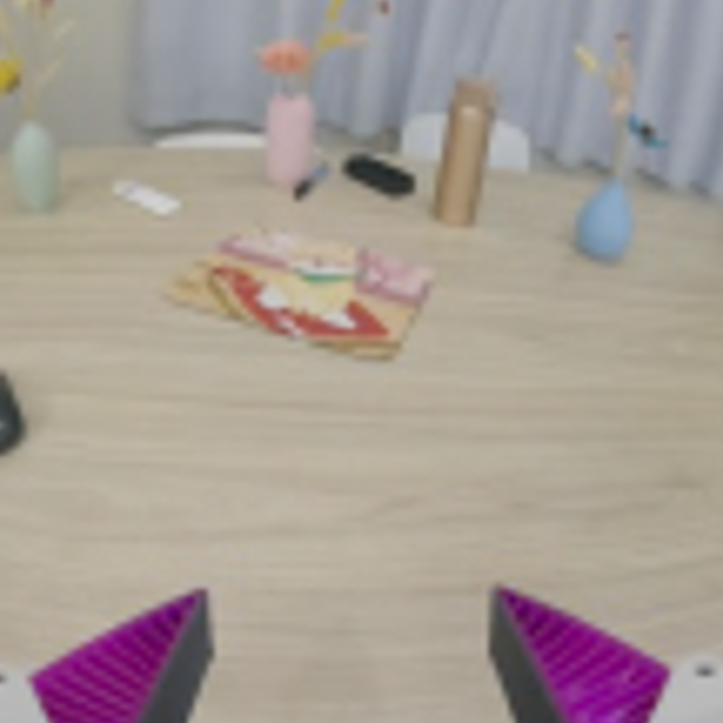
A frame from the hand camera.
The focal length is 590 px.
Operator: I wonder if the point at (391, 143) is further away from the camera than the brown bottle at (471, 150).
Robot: Yep.
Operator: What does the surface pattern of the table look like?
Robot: It has a pale wood grain with fine streaks running from side to side.
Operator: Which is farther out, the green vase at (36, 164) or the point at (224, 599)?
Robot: green vase at (36, 164)
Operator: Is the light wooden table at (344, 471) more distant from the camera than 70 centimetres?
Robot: Nope.
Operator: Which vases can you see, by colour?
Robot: Pale green, pink and blue.
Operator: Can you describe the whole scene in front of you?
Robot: I see a pale wooden table with vases of flowers, a tall brown bottle and a few small objects toward the far side. A flat, colourful item in red, yellow and pink lies nearer the middle. Behind the table are light chairs and a grey-blue curtain, and my two gripper fingers show at the bottom.
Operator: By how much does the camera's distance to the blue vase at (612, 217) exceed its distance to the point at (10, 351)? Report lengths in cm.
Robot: 26.8
